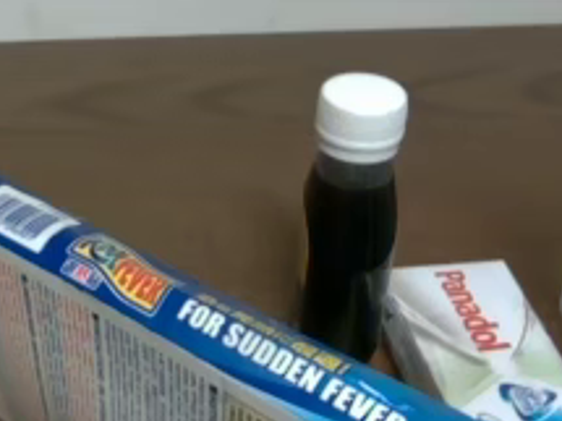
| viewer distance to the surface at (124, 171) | 0.452 meters. |
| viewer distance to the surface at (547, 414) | 0.297 meters. |
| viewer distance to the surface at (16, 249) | 0.229 meters. |
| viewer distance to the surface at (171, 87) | 0.539 meters. |
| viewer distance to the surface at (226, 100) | 0.529 meters. |
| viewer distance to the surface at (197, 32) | 0.606 meters. |
